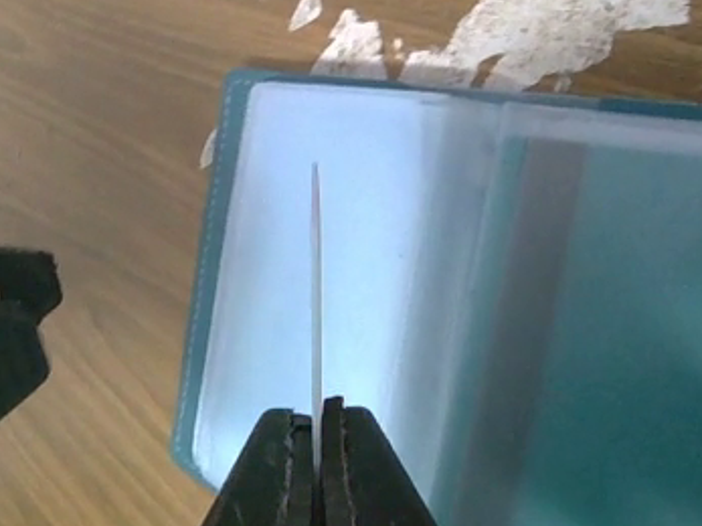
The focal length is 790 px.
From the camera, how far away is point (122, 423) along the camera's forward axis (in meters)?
0.239

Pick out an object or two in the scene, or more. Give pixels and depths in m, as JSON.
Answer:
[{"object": "holder", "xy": [636, 363], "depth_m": 0.120}]

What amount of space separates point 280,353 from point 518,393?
0.195 ft

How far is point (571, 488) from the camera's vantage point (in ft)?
0.417

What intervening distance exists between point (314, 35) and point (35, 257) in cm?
8.8

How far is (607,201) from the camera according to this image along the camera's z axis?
124 millimetres

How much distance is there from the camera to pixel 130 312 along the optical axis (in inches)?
9.37

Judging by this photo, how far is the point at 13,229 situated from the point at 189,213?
0.113 meters

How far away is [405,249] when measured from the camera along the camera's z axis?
0.498 ft

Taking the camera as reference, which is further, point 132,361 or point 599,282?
point 132,361

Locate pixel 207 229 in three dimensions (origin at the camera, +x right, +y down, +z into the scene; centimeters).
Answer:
(-3.7, -0.9, 20.2)

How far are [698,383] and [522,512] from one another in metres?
0.037

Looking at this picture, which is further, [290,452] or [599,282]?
[599,282]

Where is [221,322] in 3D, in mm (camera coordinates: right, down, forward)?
(-31, 14, 192)

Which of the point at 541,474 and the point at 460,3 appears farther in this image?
the point at 460,3

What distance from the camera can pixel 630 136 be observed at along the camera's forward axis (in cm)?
12.2

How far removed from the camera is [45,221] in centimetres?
27.7

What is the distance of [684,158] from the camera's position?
11.6 cm
